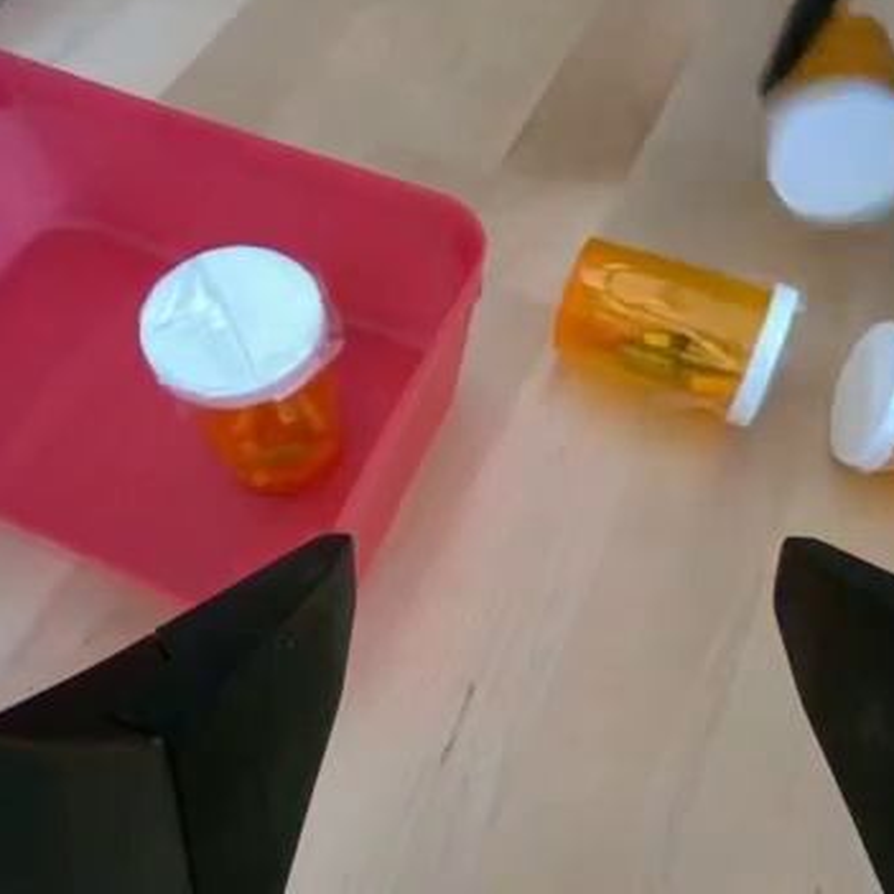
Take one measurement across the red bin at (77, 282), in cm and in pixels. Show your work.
Actual size: about 13.2 cm
Edge pixels: (1, 519), (137, 100)
Apparent size = sqrt((137 - 1)^2 + (519 - 100)^2) = 441 px
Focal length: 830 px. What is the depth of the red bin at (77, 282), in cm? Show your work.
Distance = focal length * actual size / apparent size = 830 * 13.2 / 441 = 24.8 cm
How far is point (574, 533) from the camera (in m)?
0.254
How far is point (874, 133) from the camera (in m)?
0.287
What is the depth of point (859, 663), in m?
0.083
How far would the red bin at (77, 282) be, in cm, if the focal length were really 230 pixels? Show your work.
Distance = focal length * actual size / apparent size = 230 * 13.2 / 441 = 6.9 cm
